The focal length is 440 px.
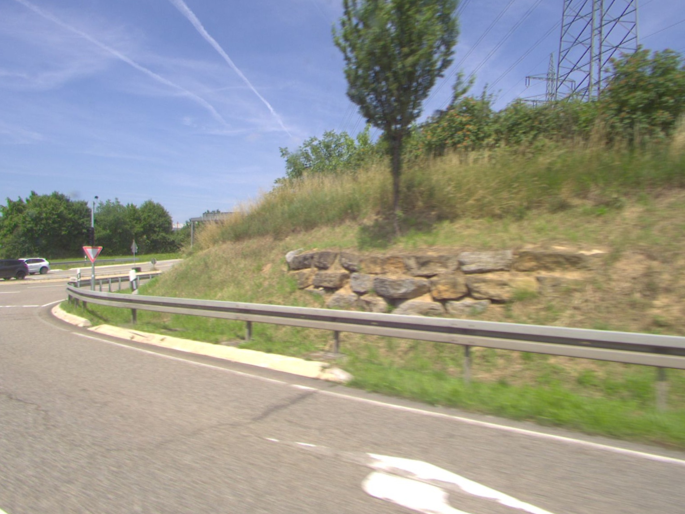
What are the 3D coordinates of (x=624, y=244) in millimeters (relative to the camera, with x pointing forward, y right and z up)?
(7184, 4629, 206)

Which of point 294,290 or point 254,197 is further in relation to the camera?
point 254,197

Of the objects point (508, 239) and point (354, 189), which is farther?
point (354, 189)

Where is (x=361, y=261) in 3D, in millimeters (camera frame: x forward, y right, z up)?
(9166, 397, -89)

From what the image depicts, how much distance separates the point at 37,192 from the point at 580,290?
253ft

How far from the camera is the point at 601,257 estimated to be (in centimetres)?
710

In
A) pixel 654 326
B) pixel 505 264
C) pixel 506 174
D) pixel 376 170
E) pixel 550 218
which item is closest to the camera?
pixel 654 326

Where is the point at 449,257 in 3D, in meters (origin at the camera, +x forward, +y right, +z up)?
(7.91, 1.92, 0.00)

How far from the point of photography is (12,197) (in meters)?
61.7

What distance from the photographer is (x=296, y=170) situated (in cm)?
2444

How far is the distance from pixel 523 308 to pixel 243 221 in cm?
1187

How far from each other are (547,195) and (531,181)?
0.61 m

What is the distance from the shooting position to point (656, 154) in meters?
8.80

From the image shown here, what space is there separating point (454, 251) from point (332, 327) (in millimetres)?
2849

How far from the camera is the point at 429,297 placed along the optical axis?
26.4 feet

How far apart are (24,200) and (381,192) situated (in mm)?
68298

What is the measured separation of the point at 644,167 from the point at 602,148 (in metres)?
0.90

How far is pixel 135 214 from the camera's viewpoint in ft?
239

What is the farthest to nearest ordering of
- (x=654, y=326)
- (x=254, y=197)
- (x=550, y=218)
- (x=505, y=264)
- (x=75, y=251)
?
(x=75, y=251)
(x=254, y=197)
(x=550, y=218)
(x=505, y=264)
(x=654, y=326)

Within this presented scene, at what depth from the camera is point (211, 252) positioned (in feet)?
56.5

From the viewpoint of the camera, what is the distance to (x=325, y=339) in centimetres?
811

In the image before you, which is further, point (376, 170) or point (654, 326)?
point (376, 170)

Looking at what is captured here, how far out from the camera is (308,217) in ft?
44.8
